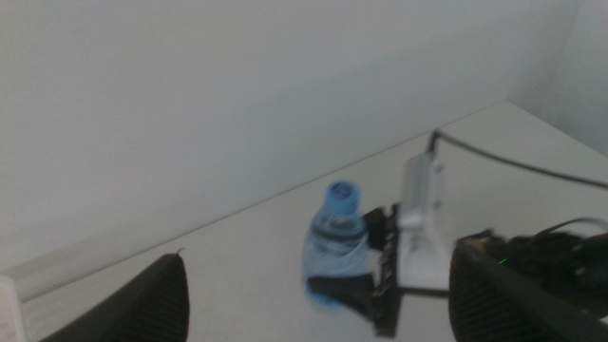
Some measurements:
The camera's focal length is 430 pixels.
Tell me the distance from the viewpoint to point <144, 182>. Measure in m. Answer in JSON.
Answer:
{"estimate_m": 0.55}
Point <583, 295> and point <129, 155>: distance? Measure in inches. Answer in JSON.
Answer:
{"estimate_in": 19}
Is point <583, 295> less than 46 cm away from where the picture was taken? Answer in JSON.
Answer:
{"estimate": true}
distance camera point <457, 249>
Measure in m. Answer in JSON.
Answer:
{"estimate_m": 0.12}
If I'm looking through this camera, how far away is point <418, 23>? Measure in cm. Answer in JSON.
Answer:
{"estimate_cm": 62}
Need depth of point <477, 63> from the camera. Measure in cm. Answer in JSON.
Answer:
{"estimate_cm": 74}
